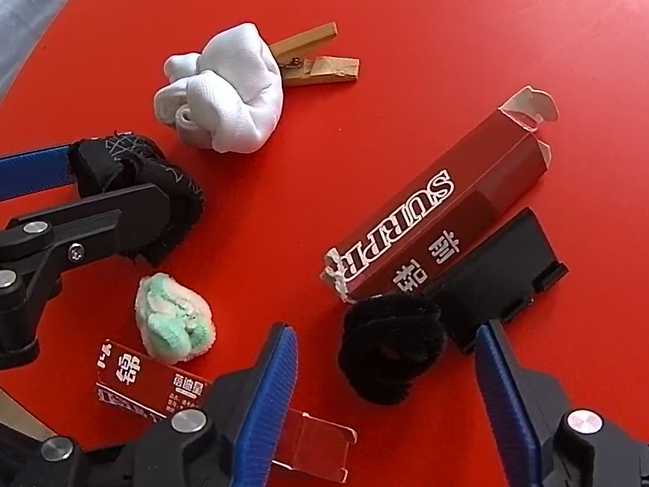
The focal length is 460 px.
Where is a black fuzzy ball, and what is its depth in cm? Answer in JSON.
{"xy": [391, 342], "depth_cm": 11.8}
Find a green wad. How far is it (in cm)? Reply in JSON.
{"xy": [174, 308], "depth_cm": 13.6}
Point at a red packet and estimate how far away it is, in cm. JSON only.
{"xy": [151, 380], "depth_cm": 12.9}
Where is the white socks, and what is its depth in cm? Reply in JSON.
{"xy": [226, 94], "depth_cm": 14.4}
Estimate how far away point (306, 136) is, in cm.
17.7
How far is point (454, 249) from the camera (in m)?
0.142
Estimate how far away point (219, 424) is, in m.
0.079
